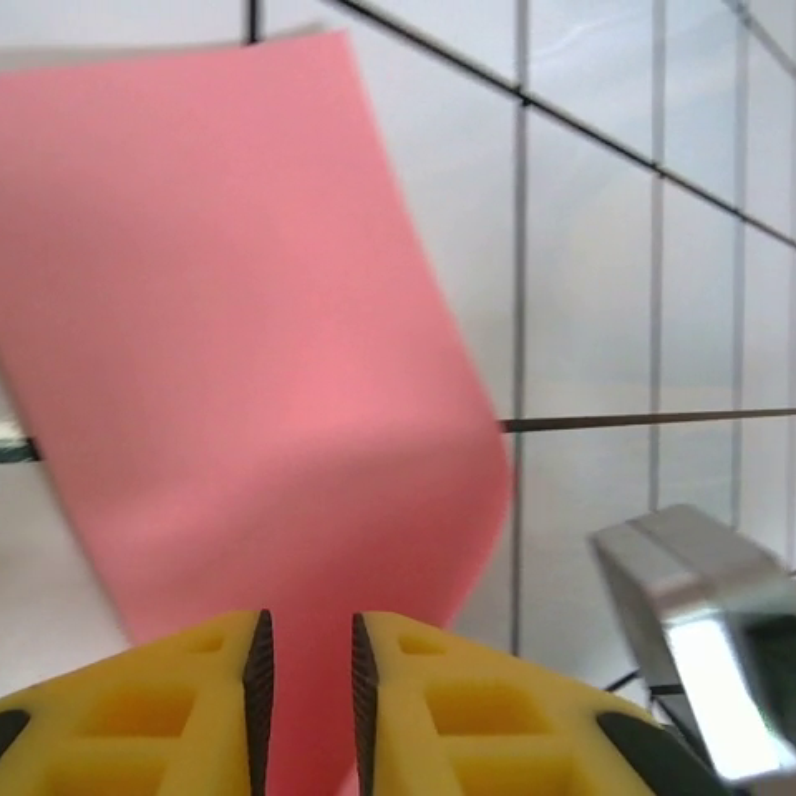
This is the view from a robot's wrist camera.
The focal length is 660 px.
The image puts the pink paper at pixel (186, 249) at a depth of 12.5 centimetres.
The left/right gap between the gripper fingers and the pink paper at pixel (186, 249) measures 2.4 centimetres left.
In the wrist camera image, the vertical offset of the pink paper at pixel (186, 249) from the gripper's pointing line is 4.3 centimetres up.
